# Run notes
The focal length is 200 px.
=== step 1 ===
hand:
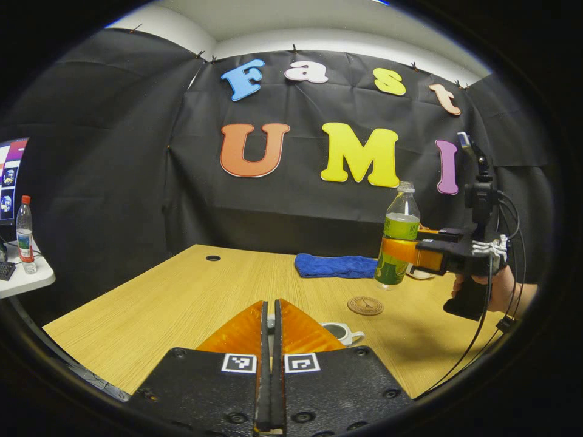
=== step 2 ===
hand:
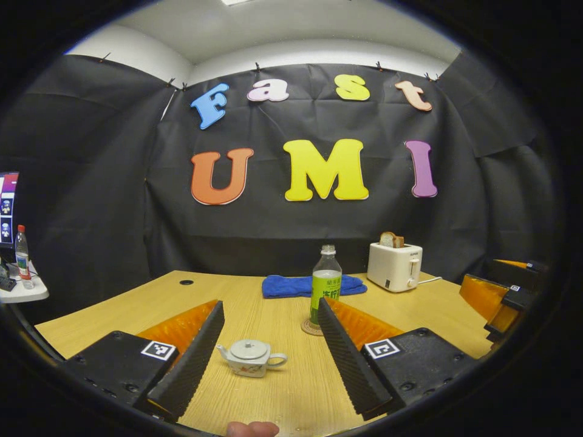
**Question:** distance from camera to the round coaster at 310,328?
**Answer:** 13.9 in.

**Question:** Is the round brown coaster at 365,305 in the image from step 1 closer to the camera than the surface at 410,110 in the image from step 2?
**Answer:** Yes.

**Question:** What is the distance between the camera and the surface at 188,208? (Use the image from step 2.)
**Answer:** 31.3 in.

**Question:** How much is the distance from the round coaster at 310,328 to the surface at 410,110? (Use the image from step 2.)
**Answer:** 46.3 in.

